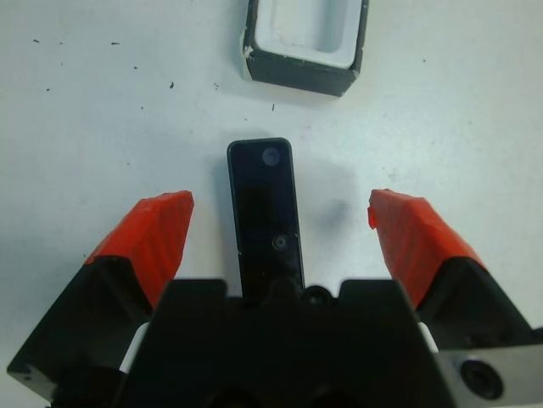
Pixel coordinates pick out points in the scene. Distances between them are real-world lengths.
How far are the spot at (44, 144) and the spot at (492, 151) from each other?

216 millimetres

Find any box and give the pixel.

(297, 71)

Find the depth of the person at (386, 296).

I don't see the person anywhere in the frame.

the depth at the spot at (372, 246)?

127 millimetres

